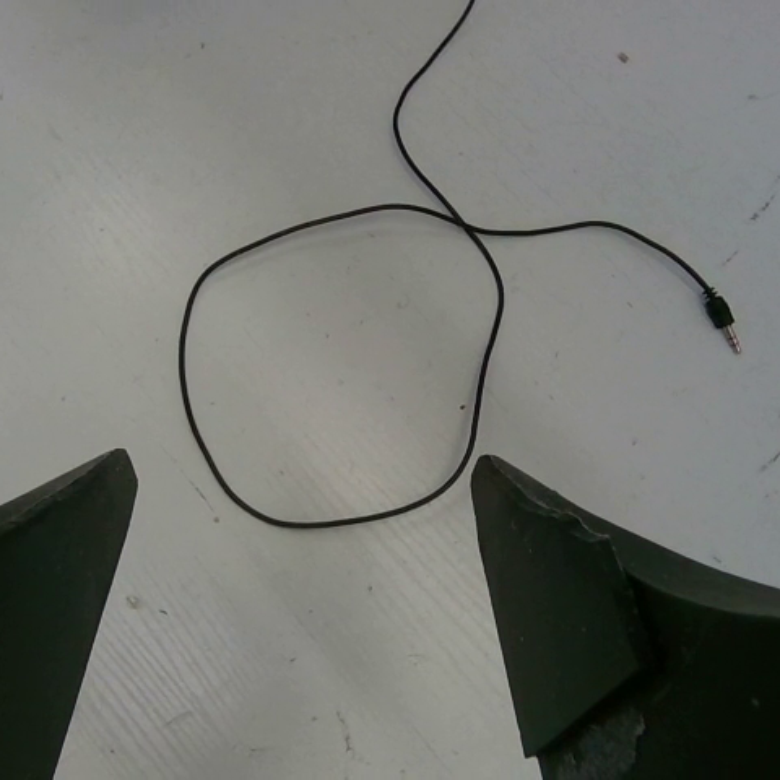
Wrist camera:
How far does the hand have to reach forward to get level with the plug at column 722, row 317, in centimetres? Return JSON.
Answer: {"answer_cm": 14}
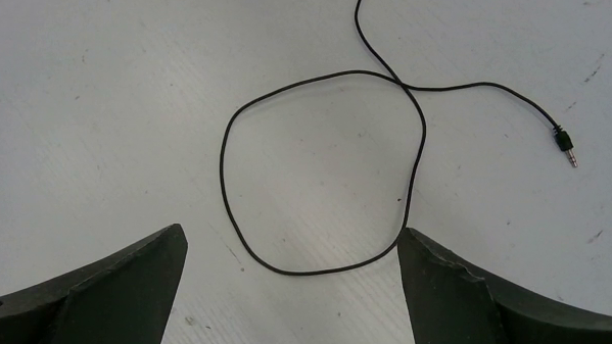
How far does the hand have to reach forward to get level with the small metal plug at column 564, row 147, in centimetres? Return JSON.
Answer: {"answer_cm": 14}
